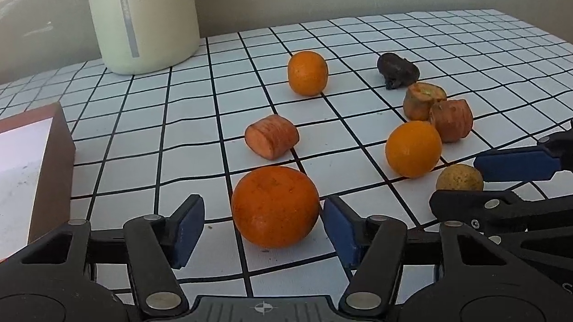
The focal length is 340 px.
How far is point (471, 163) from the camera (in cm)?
20.1
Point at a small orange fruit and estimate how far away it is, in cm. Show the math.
Position in the image: (305, 67)
Endpoints: (307, 50), (307, 96)
Size in pixels = 96 − 50 = 46 px
Actual size ≈ 3.9 cm
Distance = focal length × actual size / size in pixels = 340 × 3.9 / 46 = 28.8 cm
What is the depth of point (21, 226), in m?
0.18
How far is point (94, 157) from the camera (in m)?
0.25
